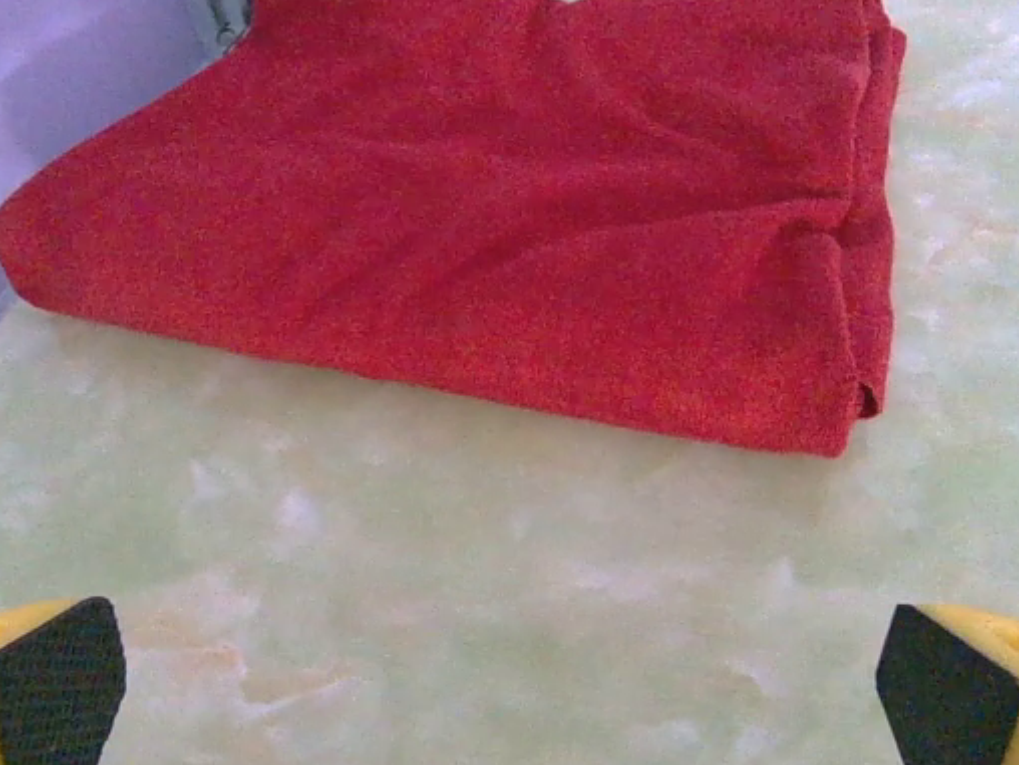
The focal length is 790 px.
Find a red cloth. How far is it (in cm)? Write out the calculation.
Location: (600, 207)
Opposite edges: (37, 176), (886, 212)
Span in the image = sqrt((886 - 37)^2 + (212 - 176)^2) = 850 px
True span: about 25.7 cm
Distance = focal length * true span / span in the image = 790 * 25.7 / 850 = 23.9 cm
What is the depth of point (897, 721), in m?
0.090
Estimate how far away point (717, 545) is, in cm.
17.7
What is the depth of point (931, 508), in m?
0.176
